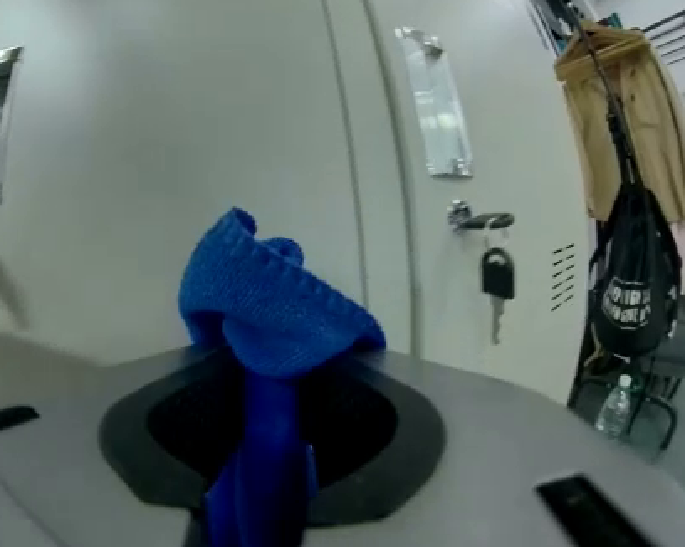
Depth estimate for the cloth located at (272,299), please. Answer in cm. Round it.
The cloth located at (272,299) has a depth from the camera of 8 cm.
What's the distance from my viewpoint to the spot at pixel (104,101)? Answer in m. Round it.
In this image, the depth of the spot at pixel (104,101) is roughly 0.07 m.
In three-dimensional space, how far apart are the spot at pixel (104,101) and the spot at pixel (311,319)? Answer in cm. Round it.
The spot at pixel (311,319) lies at a distance from the spot at pixel (104,101) of about 15 cm.
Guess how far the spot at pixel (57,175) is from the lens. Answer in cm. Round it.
In camera coordinates, the spot at pixel (57,175) has a depth of 7 cm.
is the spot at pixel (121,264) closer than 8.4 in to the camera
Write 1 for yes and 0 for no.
1
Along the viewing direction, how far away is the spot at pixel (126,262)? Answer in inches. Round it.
The estimated depth of the spot at pixel (126,262) from the camera is 4 in.
